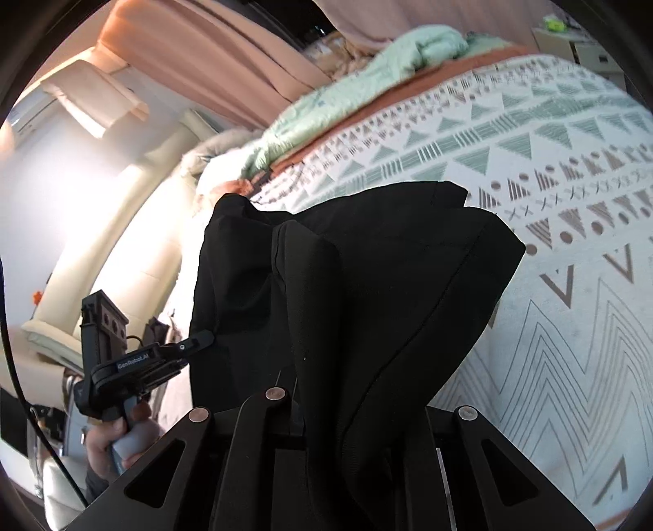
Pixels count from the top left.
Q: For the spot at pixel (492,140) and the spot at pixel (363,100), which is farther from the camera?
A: The spot at pixel (363,100) is the more distant one.
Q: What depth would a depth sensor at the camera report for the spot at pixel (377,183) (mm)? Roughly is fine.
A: Roughly 445mm.
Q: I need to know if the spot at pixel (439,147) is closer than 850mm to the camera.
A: Yes
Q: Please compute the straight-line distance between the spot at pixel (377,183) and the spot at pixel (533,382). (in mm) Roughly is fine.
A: It's about 410mm.
